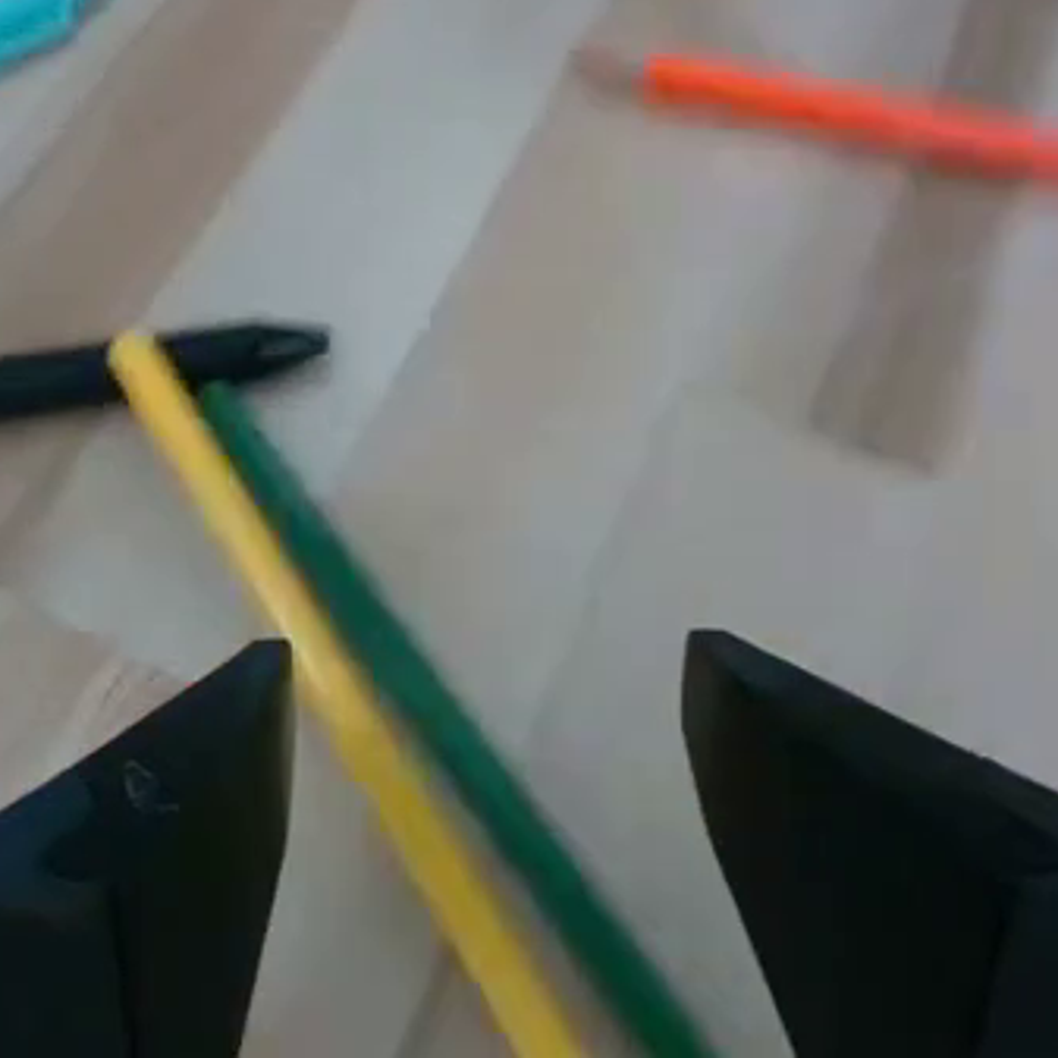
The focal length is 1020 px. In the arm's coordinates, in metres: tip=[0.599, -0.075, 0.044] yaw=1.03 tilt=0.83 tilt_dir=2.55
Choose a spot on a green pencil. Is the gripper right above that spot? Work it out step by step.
Green pencil: pixel (444, 726)
Going straight down, the gripper lands at: (452, 760)
Offset right in the picture ≈ -0.002 m
Offset up in the picture ≈ 0.005 m
Picture right, in the arm's axes = (cos(yaw), sin(yaw)) = (cos(1.03), sin(1.03)) = (0.515, 0.857)
Picture up, in the arm's axes = (-sin(yaw), cos(yaw)) = (-0.857, 0.515)
Move = offset right × picture right + offset up × picture up = -0.002 × (0.515, 0.857) + 0.005 × (-0.857, 0.515) = (-0.005, 0.001) m
New position = tip + move = (0.599, -0.075) + (-0.005, 0.001) = (0.594, -0.074) m
Length of the move = √((-0.005)² + 0.001²) = 0.005 m
Lined up (within 0.02 m)? 0.005 < 0.02, so yes
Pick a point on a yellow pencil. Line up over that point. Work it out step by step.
Yellow pencil: pixel (353, 711)
Going straight down, the gripper lands at: (452, 760)
Offset right in the picture ≈ -0.014 m
Offset up in the picture ≈ 0.006 m
Picture right, in the arm's axes = (cos(yaw), sin(yaw)) = (cos(1.03), sin(1.03)) = (0.515, 0.857)
Picture up, in the arm's axes = (-sin(yaw), cos(yaw)) = (-0.857, 0.515)
Move = offset right × picture right + offset up × picture up = -0.014 × (0.515, 0.857) + 0.006 × (-0.857, 0.515) = (-0.012, -0.009) m
New position = tip + move = (0.599, -0.075) + (-0.012, -0.009) = (0.587, -0.084) m
Length of the move = √((-0.012)² + (-0.009)²) = 0.015 m
Lined up before the move (within 0.02 m)? 0.015 < 0.02, so yes
